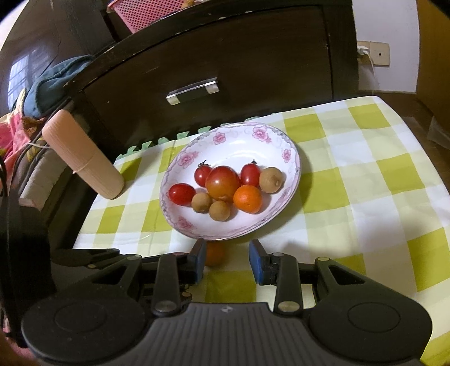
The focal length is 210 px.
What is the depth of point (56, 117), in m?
0.217
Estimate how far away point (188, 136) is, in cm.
37.3
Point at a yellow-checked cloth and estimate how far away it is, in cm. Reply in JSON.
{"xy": [369, 205], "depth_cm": 19.2}
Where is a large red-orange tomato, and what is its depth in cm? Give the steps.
Pixel: (222, 181)
Edges: (215, 199), (229, 168)
Apparent size = sqrt((229 - 215)^2 + (199 - 168)^2) = 34 px
Actual size ≈ 3.9 cm
Depth = focal length * actual size / apparent size = 210 * 3.9 / 34 = 24.1 cm
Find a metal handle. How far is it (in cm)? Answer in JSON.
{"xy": [199, 89], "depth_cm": 29.7}
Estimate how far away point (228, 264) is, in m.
0.219
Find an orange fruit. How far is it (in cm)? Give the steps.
Pixel: (247, 198)
Edges: (234, 193), (262, 203)
Apparent size = sqrt((262 - 234)^2 + (203 - 193)^2) = 30 px
Actual size ≈ 3.1 cm
Depth = focal length * actual size / apparent size = 210 * 3.1 / 30 = 21.7 cm
